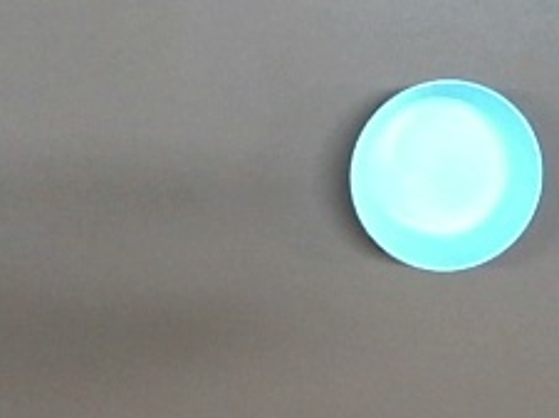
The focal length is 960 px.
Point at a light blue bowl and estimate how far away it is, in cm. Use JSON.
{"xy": [443, 169], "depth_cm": 63.9}
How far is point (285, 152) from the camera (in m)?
0.640
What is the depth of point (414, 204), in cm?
64.3
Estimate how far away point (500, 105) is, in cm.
61.2
